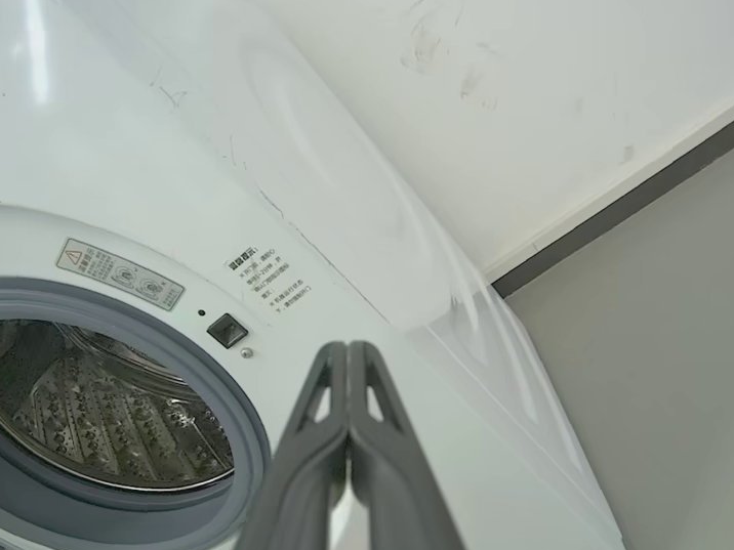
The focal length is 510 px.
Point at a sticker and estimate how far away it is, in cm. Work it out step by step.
Location: (82, 258)
Edge pixels: (62, 251), (179, 297)
Apparent size = √((179 − 62)² + (297 − 251)²) = 126 px
Actual size ≈ 8.2 cm
Depth = focal length × actual size ÷ apparent size = 510 × 8.2 ÷ 126 = 33.2 cm
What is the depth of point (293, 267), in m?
0.32
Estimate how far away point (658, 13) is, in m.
0.73
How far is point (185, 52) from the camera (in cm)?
32.5
